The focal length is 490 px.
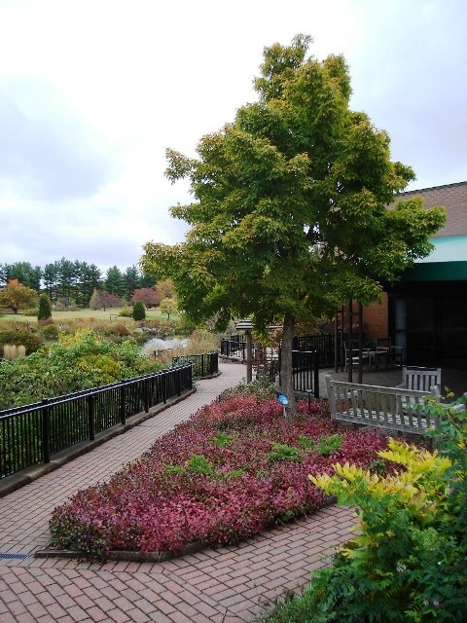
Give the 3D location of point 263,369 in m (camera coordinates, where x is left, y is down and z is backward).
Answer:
(-0.88, 1.72, -14.48)

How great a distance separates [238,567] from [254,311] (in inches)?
243

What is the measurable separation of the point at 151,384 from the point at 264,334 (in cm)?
331

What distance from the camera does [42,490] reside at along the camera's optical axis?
6.26 m

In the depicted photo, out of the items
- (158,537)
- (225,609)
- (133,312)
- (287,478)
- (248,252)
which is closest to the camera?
(225,609)

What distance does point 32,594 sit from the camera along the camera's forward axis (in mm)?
3729

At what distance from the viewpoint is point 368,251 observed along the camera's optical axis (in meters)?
8.30

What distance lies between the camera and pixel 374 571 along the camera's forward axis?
2.67 meters

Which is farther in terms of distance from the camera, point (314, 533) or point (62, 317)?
point (62, 317)

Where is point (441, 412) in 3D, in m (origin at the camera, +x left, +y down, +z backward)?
(-1.09, 0.53, -2.55)

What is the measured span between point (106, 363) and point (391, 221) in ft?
23.4

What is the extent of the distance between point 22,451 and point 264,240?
480cm

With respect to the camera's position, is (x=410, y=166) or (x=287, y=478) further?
(x=410, y=166)

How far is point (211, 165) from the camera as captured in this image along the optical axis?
8984mm

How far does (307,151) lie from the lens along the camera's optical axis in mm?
8758

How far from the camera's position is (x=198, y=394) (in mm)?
15203

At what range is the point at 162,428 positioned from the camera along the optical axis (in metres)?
10.0

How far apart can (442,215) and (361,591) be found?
7.12 meters

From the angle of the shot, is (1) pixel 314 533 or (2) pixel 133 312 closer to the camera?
(1) pixel 314 533

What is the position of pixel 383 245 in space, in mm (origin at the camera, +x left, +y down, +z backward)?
(-2527, -1104, -8211)

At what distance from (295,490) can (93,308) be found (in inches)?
2874

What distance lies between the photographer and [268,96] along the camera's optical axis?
9352mm

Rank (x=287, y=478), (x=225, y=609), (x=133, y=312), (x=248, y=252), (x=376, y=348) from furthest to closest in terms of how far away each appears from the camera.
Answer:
(x=133, y=312) > (x=376, y=348) > (x=248, y=252) > (x=287, y=478) > (x=225, y=609)
